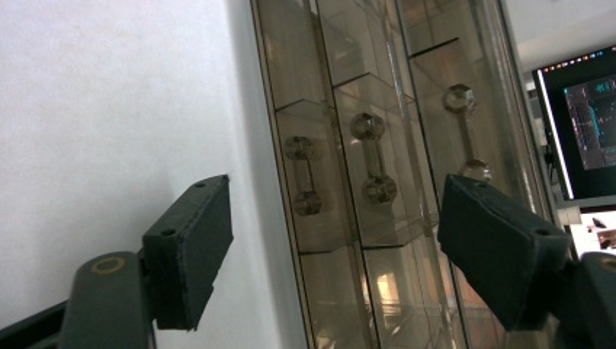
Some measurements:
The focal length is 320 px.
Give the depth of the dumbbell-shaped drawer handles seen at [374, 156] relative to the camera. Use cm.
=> 13.0cm
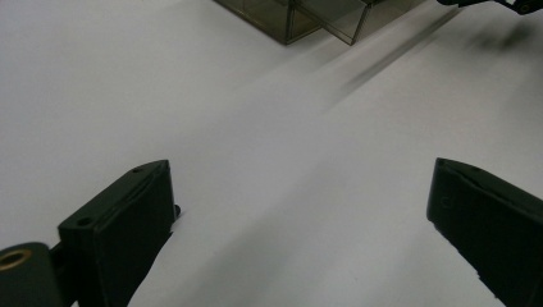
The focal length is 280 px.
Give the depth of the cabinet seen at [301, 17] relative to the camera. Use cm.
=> 24.9cm
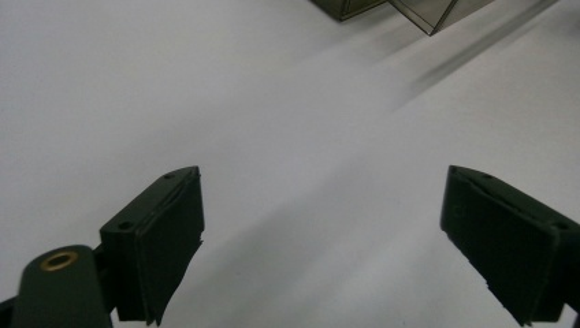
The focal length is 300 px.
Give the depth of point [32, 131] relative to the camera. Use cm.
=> 15.8cm
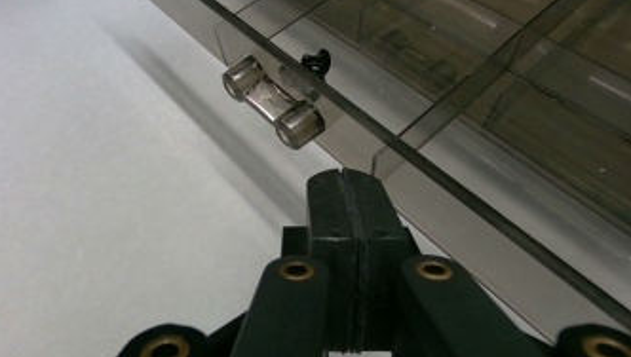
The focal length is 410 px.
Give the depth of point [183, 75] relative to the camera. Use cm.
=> 19.2cm
